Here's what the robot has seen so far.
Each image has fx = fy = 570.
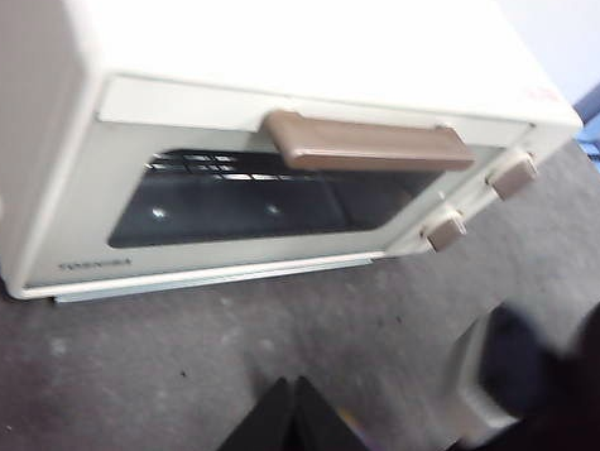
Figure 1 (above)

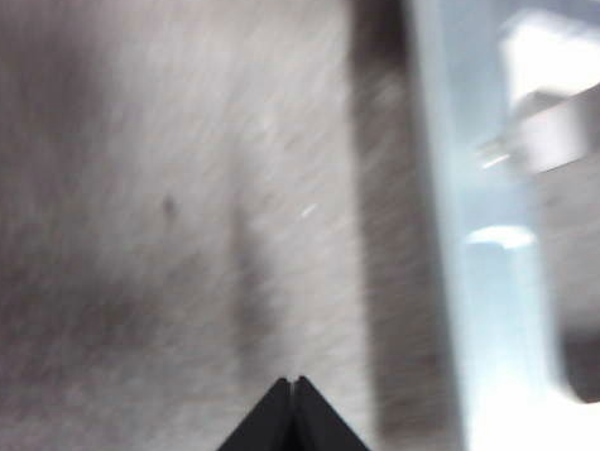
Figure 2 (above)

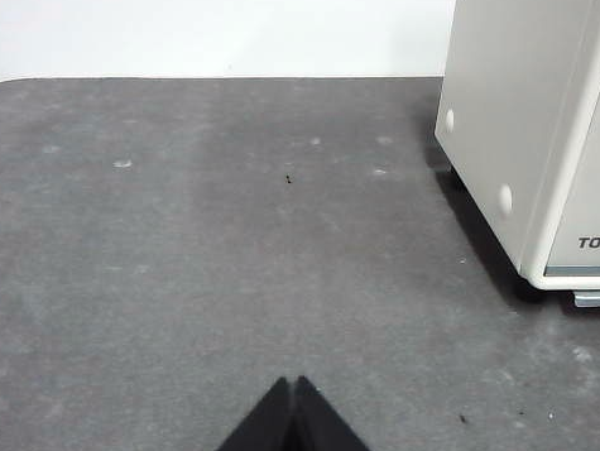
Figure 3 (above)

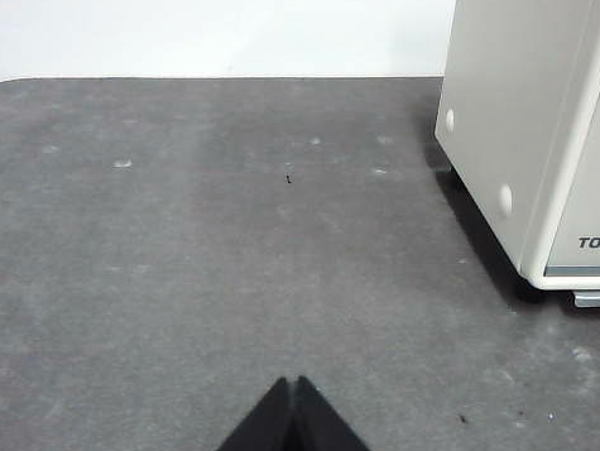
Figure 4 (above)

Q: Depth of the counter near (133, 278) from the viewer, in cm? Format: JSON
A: {"value_cm": 35.5}
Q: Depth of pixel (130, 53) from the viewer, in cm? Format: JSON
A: {"value_cm": 69.6}
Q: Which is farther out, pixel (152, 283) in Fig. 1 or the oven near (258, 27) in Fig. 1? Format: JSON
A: {"value": "pixel (152, 283) in Fig. 1"}
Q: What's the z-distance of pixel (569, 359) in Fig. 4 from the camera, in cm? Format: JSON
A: {"value_cm": 29.9}
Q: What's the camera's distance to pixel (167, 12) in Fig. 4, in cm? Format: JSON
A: {"value_cm": 67.6}
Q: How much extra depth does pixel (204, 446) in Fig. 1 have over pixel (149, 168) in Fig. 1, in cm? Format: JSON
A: {"value_cm": 8.4}
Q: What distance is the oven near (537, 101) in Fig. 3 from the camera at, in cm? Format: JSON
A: {"value_cm": 29.6}
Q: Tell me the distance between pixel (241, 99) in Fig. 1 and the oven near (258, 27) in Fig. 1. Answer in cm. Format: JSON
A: {"value_cm": 4.1}
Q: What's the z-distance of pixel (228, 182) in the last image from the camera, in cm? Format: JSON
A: {"value_cm": 47.4}
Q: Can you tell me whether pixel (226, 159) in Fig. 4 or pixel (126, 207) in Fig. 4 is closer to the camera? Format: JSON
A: {"value": "pixel (126, 207) in Fig. 4"}
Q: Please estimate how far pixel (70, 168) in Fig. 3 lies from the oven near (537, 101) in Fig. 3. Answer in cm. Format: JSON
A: {"value_cm": 37.2}
